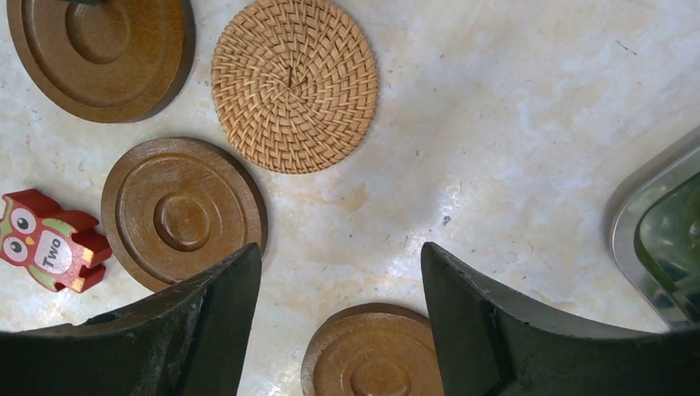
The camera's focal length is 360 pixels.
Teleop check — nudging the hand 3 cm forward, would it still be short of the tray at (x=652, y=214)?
yes

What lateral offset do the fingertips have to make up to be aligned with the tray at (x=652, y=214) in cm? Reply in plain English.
Seen from the wrist camera, the tray at (x=652, y=214) is offset from the fingertips by 17.3 cm right.

